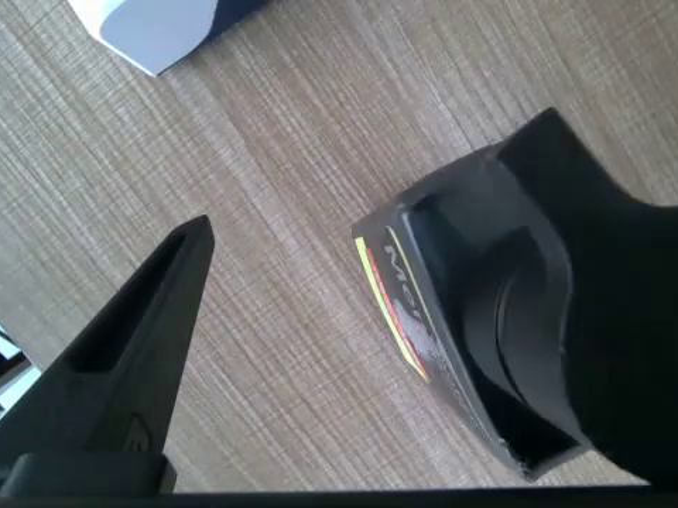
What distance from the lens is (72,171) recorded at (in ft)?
0.60

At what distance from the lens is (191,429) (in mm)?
200

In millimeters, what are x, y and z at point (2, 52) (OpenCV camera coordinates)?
(-126, -76, 177)

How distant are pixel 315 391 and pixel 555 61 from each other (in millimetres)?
159

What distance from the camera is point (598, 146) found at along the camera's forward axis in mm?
171

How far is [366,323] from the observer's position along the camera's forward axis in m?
0.19

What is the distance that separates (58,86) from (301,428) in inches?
6.52

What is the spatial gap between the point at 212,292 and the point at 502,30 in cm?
15.0

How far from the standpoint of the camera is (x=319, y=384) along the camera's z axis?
193 millimetres

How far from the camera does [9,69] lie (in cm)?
17.8

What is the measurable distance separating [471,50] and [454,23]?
0.01 m

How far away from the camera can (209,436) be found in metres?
0.20

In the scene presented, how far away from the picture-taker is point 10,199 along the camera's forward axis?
0.19 meters

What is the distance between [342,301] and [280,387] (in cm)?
4.6

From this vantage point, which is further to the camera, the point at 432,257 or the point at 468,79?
the point at 468,79

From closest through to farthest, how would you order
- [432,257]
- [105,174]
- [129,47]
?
1. [432,257]
2. [129,47]
3. [105,174]

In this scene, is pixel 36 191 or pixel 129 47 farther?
pixel 36 191

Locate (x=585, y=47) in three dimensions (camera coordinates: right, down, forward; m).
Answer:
(0.091, -0.076, 0.166)

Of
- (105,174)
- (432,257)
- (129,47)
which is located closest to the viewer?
(432,257)

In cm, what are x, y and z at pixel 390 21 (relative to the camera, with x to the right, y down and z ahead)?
(1.9, -8.5, 16.8)

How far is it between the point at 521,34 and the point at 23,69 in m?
0.19

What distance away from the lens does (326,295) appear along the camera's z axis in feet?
0.61

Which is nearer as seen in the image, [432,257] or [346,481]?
[432,257]
